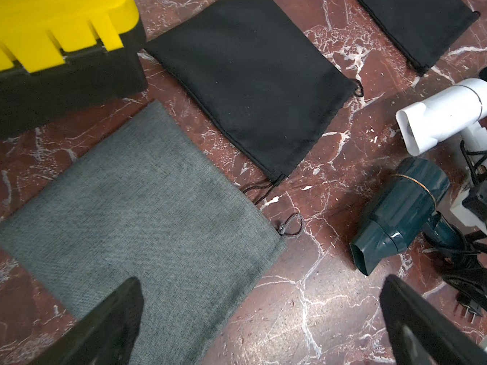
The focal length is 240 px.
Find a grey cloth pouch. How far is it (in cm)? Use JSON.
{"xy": [143, 213], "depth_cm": 29.3}
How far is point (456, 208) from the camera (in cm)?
30.3
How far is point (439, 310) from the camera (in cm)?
34.8
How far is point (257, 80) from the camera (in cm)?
35.6
